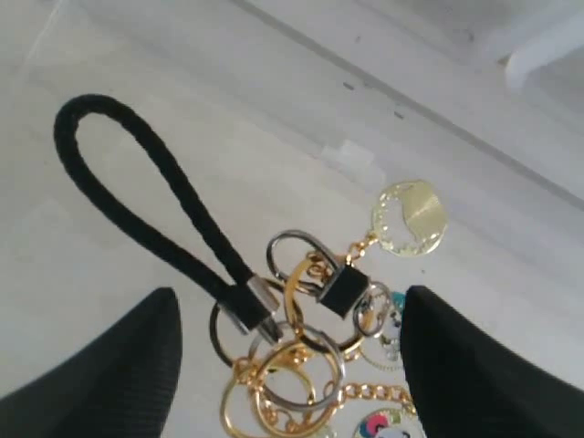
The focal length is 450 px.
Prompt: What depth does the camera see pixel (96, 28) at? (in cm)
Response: 22.1 cm from the camera.

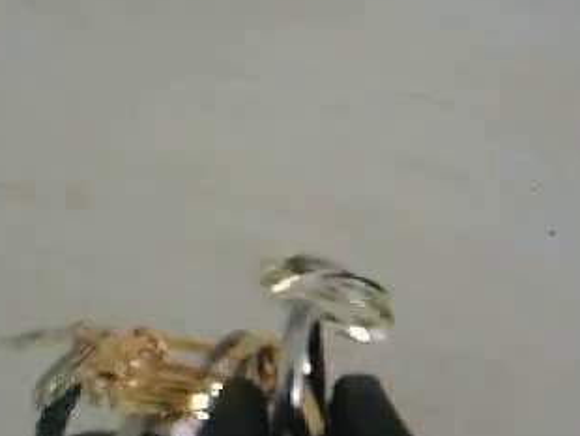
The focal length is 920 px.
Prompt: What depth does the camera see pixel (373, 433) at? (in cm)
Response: 10.0 cm from the camera.

